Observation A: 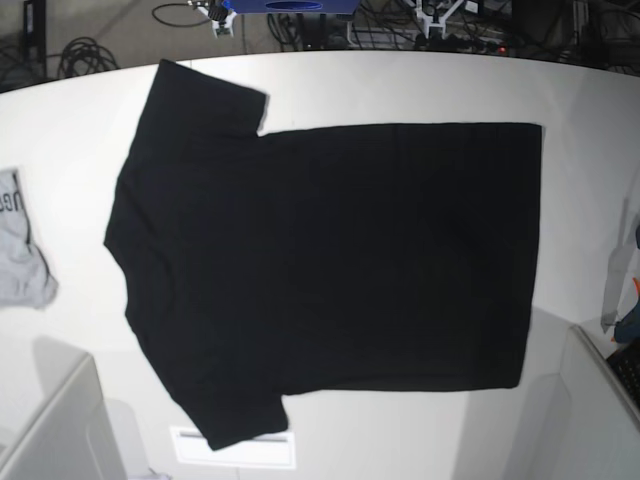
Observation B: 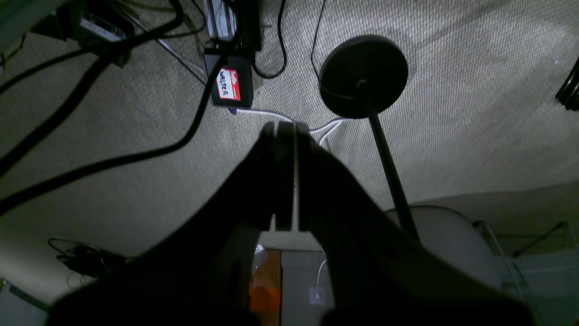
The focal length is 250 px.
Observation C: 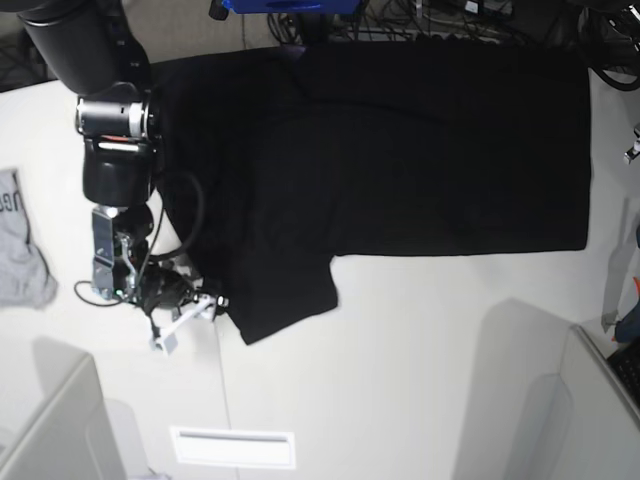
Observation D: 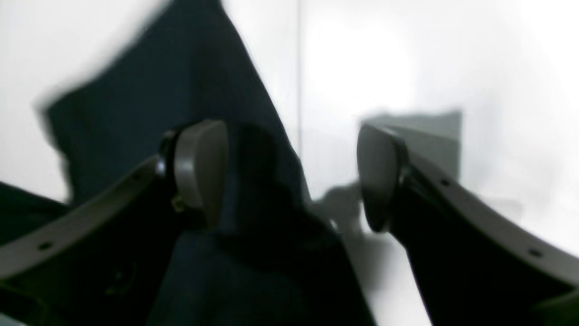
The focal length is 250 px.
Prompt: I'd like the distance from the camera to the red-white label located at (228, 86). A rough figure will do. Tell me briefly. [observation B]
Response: Roughly 525 millimetres.

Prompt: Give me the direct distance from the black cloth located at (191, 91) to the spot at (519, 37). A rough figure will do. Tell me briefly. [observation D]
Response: Approximately 154 millimetres.

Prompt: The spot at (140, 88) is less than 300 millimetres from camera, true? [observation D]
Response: yes

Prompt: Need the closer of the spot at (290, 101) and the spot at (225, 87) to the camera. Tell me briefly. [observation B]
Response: The spot at (225, 87) is in front.

